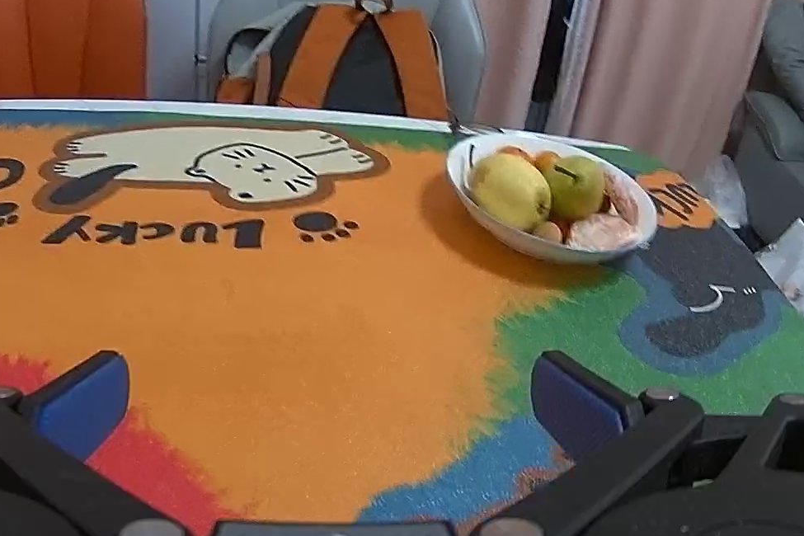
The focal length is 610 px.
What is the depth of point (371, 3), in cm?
95.4
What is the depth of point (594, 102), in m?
1.858
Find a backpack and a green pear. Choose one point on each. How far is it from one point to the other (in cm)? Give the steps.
Backpack: at (368, 56), depth ≈ 94.2 cm
Green pear: at (505, 186), depth ≈ 49.5 cm
Difference in the image plane ≈ 23.8 cm
Depth difference = 94.2 - 49.5 = 44.7 cm
Total distance = sqrt(difference in the image plane^2 + depth difference^2) = sqrt(23.8^2 + 44.7^2) = 50.6 cm
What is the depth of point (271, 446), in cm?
32.3
